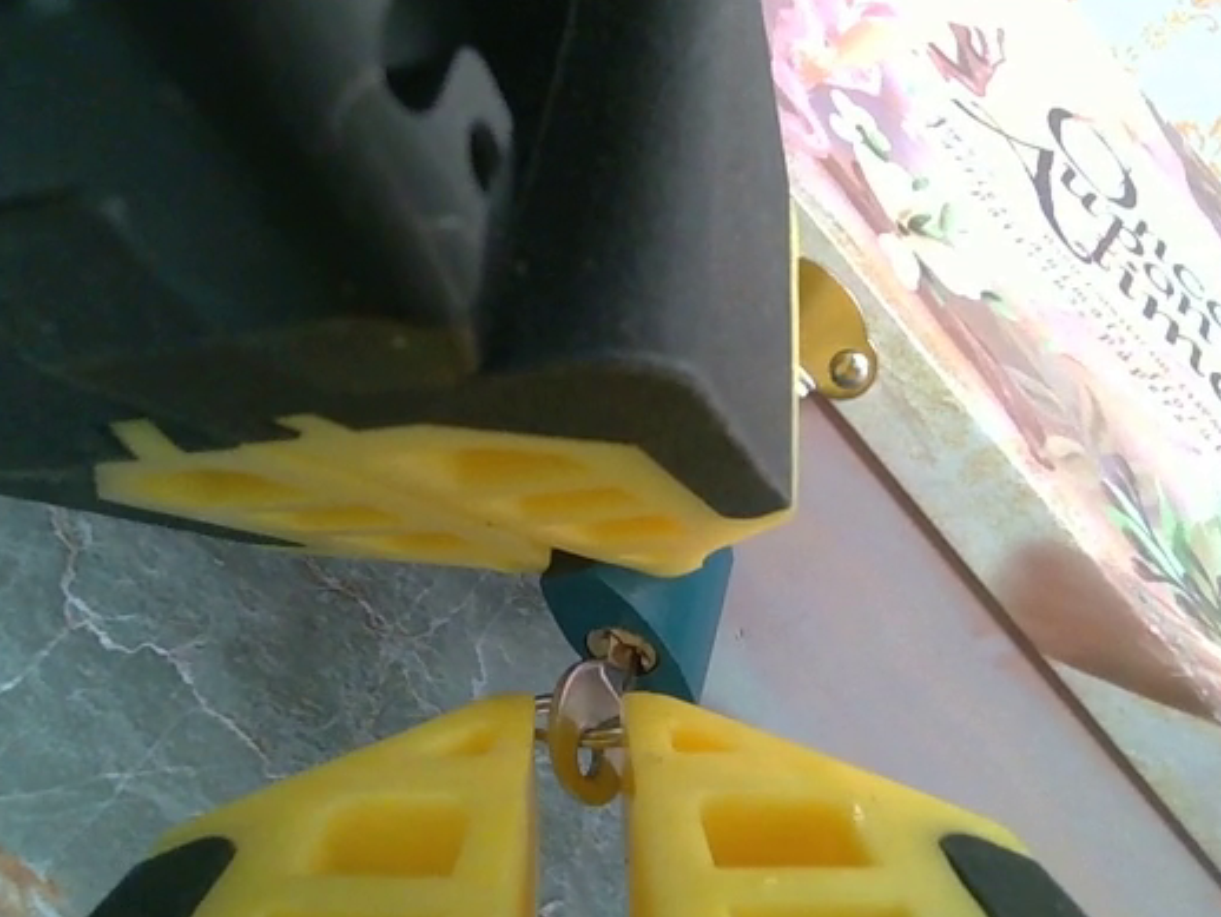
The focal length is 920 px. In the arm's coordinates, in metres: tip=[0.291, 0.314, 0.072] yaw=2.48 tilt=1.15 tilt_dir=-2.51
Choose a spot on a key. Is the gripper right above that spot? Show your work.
Key: at (585, 734)
Spot straight below the gripper: (586, 737)
Error right in the image ≈ -0.002 m
Error up in the image ≈ 0.000 m
Image right, in the arm's axes = (cos(yaw), sin(yaw)) = (cos(2.48), sin(2.48)) = (-0.789, 0.614)
Image up, in the arm's axes = (-sin(yaw), cos(yaw)) = (-0.614, -0.789)
Move = error right × image right + error up × image up = -0.002 × (-0.789, 0.614) + 0.000 × (-0.614, -0.789) = (0.002, -0.001) m
New position = tip + move = (0.291, 0.314) + (0.002, -0.001) = (0.293, 0.313) m
Distance to move = √(0.002² + (-0.001)²) = 0.002 m
Lined up (within 0.02 m)? 0.002 < 0.02, so yes
